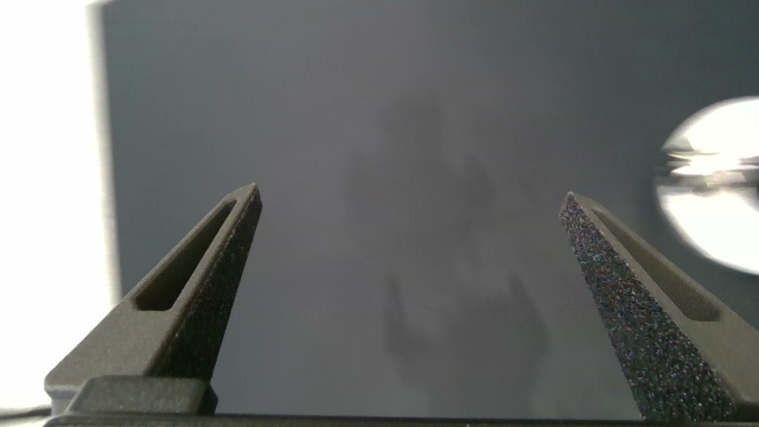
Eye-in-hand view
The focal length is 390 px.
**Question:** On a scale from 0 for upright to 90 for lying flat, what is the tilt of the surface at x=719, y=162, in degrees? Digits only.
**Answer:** 87

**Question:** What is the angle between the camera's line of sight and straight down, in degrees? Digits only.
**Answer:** 16

